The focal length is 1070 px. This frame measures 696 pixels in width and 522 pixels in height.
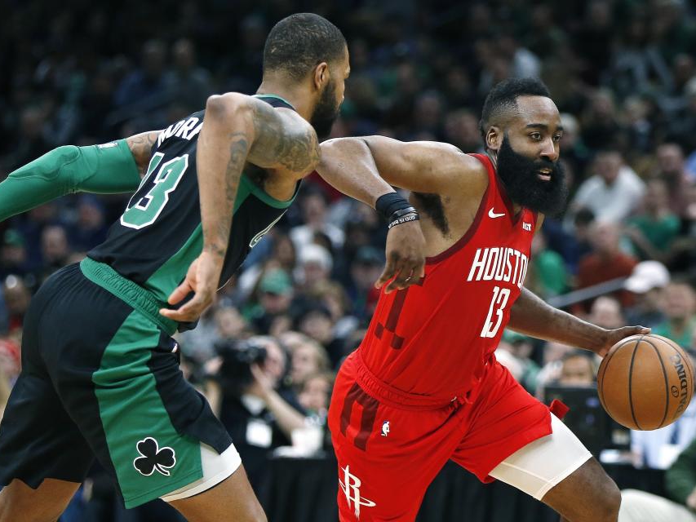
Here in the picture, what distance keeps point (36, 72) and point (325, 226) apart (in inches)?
281

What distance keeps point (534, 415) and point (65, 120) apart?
38.3ft

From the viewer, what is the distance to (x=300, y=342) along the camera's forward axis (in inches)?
339

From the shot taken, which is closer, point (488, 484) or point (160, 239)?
point (160, 239)

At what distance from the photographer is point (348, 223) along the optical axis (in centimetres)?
1124

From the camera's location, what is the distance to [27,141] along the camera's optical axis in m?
14.5

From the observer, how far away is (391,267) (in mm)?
3434

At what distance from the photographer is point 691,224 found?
9972 mm

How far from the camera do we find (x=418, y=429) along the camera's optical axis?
438cm

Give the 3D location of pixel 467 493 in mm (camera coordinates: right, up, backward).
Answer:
(729, -1425, -6564)

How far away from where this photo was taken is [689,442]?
6556 mm

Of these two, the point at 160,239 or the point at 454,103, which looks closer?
the point at 160,239

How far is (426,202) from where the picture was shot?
426cm

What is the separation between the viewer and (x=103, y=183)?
399 cm

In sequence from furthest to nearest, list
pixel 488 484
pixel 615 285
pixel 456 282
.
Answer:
pixel 615 285
pixel 488 484
pixel 456 282

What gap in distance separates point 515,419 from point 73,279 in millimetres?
1970

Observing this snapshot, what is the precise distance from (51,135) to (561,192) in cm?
1166

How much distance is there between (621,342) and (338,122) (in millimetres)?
8139

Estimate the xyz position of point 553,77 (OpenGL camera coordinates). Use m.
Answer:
(2.35, 2.10, -12.28)

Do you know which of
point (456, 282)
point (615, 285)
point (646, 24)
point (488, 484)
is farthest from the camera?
point (646, 24)

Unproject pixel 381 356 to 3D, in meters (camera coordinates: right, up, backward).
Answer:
(0.14, -0.39, -4.40)

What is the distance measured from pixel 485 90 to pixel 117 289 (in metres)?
9.71

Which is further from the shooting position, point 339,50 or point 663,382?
point 663,382
